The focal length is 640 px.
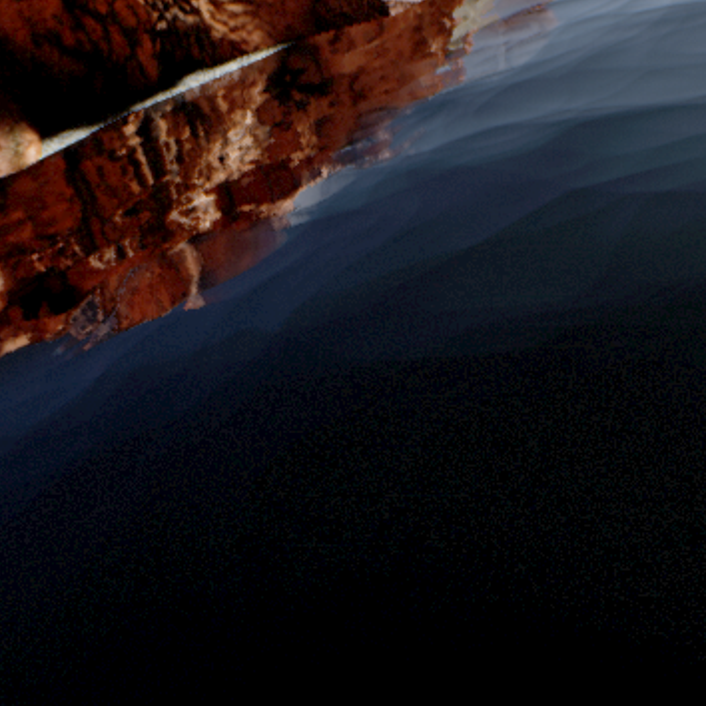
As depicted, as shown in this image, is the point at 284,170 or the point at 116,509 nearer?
the point at 116,509

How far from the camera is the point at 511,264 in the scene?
41.8ft

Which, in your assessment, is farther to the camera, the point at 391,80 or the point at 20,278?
the point at 391,80

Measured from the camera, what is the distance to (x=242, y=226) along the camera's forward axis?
1836cm

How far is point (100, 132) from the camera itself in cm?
3670

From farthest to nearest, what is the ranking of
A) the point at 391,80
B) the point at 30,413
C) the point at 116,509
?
the point at 391,80, the point at 30,413, the point at 116,509

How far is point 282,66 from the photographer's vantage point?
3672 cm

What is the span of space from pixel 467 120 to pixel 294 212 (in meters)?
6.23

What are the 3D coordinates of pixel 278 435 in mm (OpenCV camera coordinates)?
(-1234, 1358, 10069)

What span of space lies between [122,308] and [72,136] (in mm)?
26277

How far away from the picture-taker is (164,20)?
131 feet

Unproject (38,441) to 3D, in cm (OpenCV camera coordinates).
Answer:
(-607, 172, 1170)

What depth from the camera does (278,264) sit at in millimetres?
15581

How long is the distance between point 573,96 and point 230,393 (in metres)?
13.9

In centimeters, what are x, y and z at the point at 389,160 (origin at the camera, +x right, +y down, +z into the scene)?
(94, -536, 1941)

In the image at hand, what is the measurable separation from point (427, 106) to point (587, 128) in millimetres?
6838

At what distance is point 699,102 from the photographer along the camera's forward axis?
54.8 feet

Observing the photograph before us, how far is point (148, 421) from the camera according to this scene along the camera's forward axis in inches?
447

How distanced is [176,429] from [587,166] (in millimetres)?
10854

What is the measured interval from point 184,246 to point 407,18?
25.1m

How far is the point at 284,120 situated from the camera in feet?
88.4

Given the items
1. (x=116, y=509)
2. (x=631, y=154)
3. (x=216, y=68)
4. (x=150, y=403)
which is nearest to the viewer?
(x=116, y=509)

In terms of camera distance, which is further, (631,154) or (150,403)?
(631,154)
